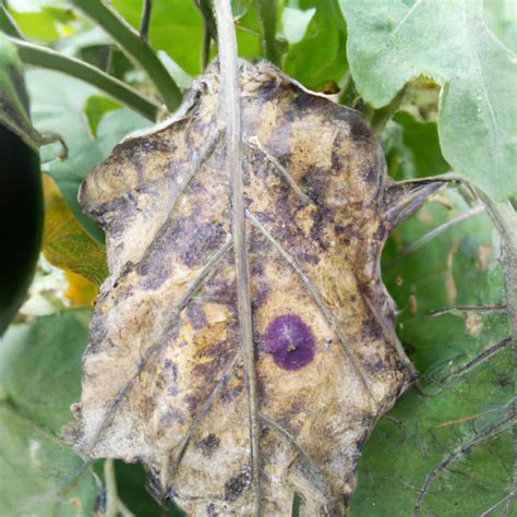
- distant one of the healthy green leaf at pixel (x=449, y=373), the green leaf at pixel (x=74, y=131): the green leaf
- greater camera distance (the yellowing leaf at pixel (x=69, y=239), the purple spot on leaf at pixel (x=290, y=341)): the yellowing leaf
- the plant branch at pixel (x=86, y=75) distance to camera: 0.466 m
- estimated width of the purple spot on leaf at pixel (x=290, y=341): 0.017 m
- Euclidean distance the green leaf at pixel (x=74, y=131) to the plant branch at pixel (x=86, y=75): 0.038 m
